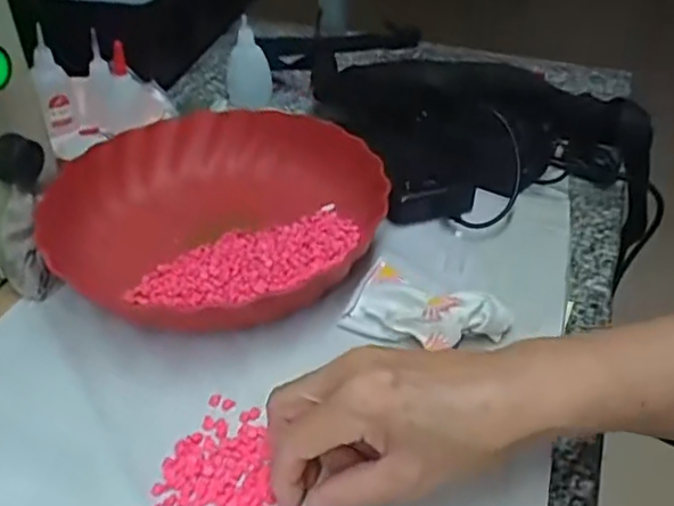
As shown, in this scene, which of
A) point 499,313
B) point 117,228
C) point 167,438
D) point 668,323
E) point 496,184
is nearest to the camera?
point 668,323

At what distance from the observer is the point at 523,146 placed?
55.9cm

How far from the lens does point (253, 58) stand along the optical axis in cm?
67.8

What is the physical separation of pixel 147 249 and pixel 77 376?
12.6 centimetres

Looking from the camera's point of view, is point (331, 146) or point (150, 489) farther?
point (331, 146)

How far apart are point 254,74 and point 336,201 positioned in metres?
0.235

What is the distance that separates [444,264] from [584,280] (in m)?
0.107

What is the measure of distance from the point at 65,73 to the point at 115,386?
35.7 cm

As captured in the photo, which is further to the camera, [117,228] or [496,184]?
[496,184]

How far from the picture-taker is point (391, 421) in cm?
29.1

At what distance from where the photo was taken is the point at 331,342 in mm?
424

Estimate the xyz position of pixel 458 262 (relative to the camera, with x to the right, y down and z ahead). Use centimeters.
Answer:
(8.9, 0.7, 48.0)

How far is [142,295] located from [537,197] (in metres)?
0.339

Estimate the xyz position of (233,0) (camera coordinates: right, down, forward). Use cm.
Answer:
(-17.8, -43.5, 112.9)

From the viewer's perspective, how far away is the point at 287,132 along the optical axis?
564 millimetres

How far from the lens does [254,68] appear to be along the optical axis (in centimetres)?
68.6

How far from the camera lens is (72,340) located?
0.430m

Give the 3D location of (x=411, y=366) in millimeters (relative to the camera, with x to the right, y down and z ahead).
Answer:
(35, 53, 307)

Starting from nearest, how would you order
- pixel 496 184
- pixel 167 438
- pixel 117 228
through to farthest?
pixel 167 438
pixel 117 228
pixel 496 184

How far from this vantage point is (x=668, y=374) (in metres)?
0.309

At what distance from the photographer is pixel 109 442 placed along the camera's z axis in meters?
0.365

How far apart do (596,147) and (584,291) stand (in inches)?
6.63

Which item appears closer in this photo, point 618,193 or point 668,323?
point 668,323
